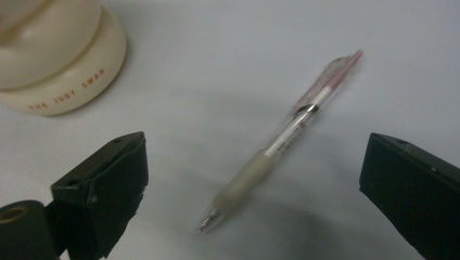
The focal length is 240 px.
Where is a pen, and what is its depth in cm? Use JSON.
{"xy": [259, 165], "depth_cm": 12.9}
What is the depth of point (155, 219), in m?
0.134
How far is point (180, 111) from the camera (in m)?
0.162
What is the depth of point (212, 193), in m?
0.135
